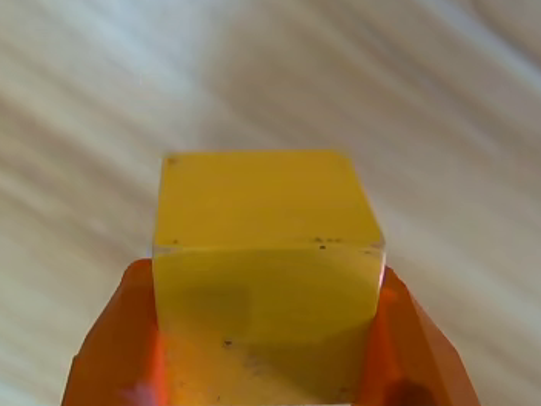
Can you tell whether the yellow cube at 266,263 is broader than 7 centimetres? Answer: No.
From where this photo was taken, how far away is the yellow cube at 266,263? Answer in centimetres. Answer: 11.1 centimetres.
